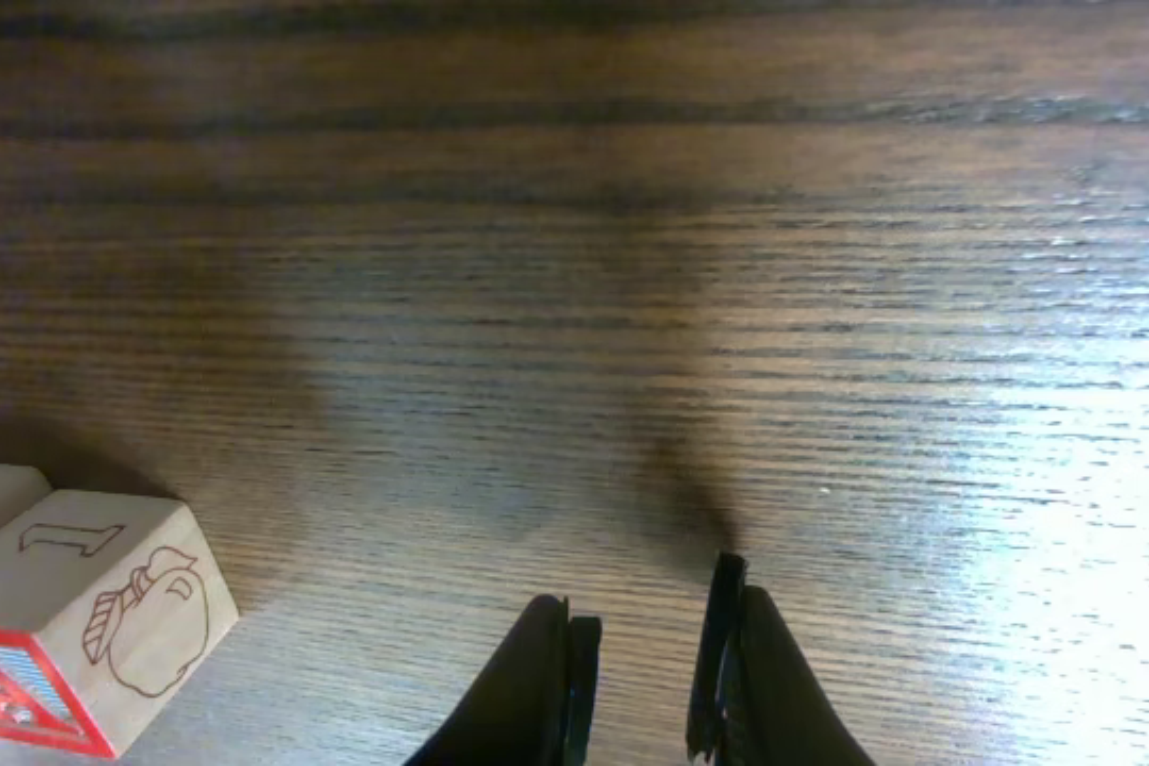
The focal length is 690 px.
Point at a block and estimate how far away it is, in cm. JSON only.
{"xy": [81, 609], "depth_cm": 10.5}
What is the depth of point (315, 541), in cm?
12.1
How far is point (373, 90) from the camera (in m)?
0.08
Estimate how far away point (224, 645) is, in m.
0.14
